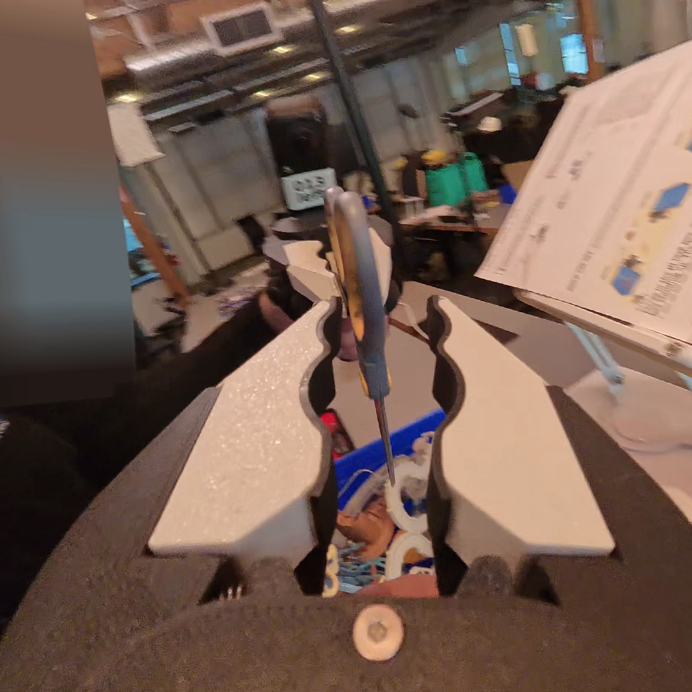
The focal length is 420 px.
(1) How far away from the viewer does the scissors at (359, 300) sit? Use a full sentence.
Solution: In this image, the depth of the scissors at (359, 300) is roughly 183 millimetres.
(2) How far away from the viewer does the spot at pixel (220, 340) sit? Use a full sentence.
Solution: In this image, the depth of the spot at pixel (220, 340) is roughly 470 millimetres.
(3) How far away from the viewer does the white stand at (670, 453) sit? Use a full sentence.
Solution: In this image, the depth of the white stand at (670, 453) is roughly 416 millimetres.
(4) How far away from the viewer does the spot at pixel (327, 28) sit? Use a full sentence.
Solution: In this image, the depth of the spot at pixel (327, 28) is roughly 1183 millimetres.
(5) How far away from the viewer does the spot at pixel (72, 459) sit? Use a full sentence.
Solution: In this image, the depth of the spot at pixel (72, 459) is roughly 347 millimetres.
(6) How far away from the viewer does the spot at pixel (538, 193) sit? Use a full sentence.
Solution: In this image, the depth of the spot at pixel (538, 193) is roughly 534 millimetres.
